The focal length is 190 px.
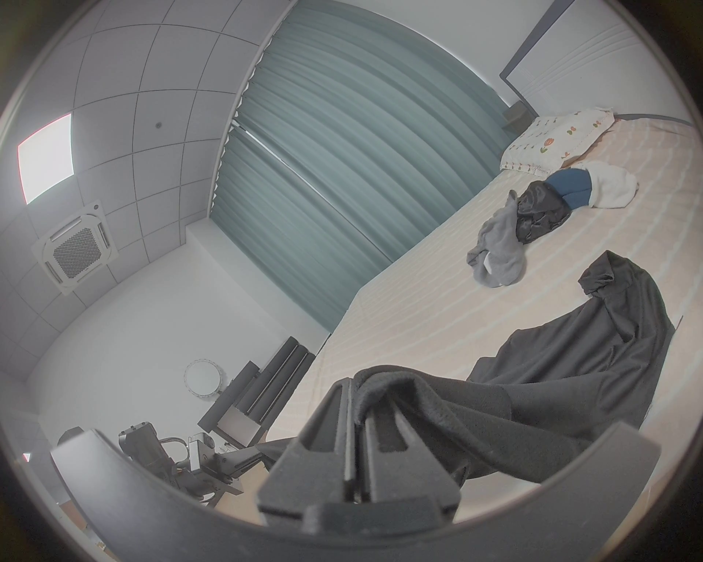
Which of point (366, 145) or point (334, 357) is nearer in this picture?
point (334, 357)

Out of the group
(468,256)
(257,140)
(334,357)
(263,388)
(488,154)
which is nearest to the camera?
(468,256)

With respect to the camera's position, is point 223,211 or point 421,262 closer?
point 421,262

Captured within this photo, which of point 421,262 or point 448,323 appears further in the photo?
point 421,262

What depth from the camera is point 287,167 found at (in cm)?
174.3

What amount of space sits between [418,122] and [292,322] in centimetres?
279.0

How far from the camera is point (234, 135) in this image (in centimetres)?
171.8

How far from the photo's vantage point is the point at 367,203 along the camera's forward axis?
1.688m

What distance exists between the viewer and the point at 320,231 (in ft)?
6.694

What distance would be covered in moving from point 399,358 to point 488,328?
0.918 feet

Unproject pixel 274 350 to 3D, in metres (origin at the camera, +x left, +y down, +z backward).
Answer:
(1.147, 1.044, -2.648)

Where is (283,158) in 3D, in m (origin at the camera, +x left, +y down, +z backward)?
(0.699, -1.287, -1.705)

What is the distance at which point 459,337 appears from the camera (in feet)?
1.348

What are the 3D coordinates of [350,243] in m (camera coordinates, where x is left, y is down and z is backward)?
(0.002, -0.405, -1.984)

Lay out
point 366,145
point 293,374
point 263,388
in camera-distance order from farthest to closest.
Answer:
point 293,374, point 263,388, point 366,145

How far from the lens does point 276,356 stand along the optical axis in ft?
7.628

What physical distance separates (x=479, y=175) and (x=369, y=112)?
1.024 meters

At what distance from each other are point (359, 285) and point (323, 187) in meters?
1.155

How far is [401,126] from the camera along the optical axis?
121.5cm

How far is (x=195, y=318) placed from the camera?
7.197 ft

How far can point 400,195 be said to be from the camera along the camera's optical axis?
1.535 meters

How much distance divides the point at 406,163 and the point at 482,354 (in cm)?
154.7

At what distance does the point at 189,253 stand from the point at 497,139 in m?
4.125
